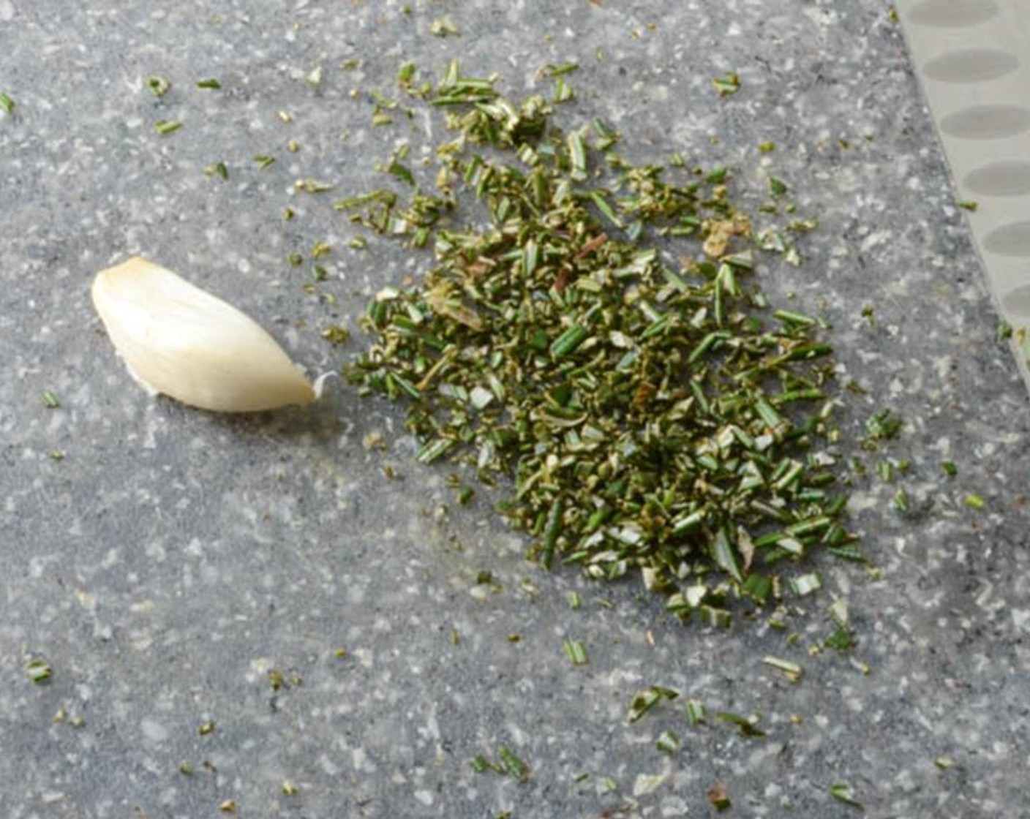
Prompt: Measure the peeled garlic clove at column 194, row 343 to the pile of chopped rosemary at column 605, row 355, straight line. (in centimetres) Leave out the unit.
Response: 5.0

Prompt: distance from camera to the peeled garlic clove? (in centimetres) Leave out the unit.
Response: 41.3

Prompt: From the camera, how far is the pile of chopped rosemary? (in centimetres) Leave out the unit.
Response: 41.6

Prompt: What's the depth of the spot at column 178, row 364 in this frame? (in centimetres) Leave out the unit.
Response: 41.4

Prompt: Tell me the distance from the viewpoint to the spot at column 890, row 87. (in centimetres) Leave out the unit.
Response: 43.7

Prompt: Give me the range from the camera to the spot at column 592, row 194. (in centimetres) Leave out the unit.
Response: 42.8

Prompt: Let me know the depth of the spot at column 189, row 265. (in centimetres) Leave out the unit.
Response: 42.9

